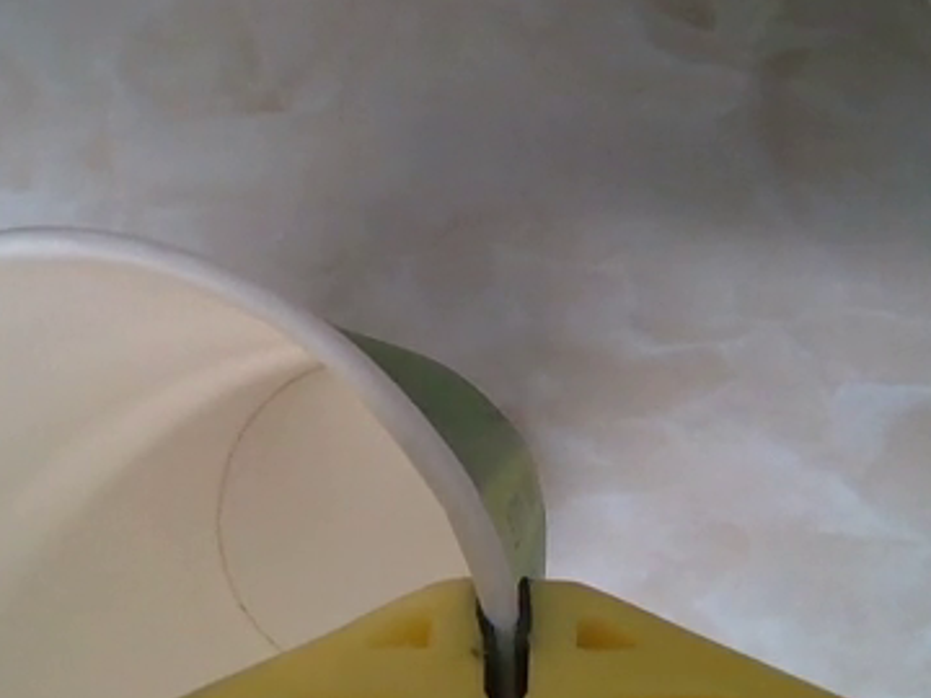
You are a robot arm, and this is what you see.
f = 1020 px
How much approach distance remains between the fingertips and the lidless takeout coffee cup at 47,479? 4.2 centimetres.
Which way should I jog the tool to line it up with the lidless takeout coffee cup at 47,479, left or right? Left.
